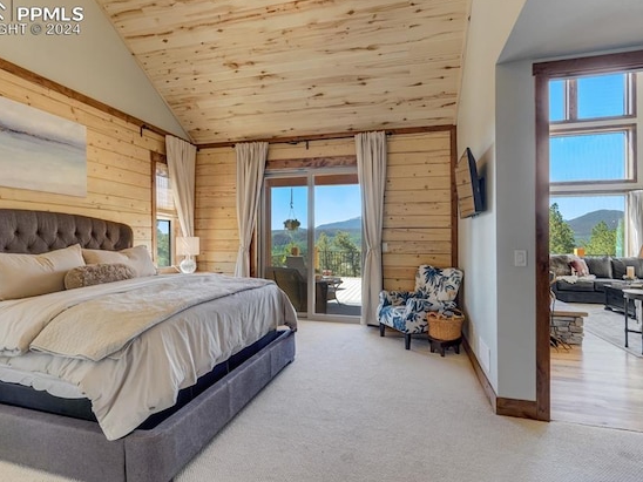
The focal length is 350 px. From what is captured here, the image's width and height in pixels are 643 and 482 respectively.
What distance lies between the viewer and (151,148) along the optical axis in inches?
186

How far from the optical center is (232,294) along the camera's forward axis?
2.57 metres

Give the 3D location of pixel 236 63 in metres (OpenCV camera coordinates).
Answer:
(-1.06, -2.19, 4.26)

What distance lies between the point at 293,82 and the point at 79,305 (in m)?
3.64

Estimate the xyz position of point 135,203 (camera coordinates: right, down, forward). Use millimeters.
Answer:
(-2424, -487, 4429)

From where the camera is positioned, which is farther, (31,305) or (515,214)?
(515,214)

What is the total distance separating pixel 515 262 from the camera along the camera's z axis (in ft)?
7.88

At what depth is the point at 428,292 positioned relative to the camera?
4300 mm

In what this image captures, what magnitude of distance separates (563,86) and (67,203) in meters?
9.21

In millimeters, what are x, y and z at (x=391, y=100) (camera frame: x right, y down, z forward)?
(888, -1805, 4477)

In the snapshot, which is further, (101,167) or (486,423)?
(101,167)

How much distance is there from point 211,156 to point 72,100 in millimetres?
2157

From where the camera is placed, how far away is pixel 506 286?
2.42 meters

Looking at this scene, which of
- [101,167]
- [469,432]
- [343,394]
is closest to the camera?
[469,432]

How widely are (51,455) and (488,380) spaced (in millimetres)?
2813

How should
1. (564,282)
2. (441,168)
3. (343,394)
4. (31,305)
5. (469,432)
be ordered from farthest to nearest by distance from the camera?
(564,282)
(441,168)
(343,394)
(469,432)
(31,305)

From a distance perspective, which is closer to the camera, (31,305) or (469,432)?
(31,305)

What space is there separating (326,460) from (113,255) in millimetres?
2763

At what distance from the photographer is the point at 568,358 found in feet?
11.6

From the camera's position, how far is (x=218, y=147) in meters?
5.50

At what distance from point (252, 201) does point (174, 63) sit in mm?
2046

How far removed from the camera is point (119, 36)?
413cm

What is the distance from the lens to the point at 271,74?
433cm
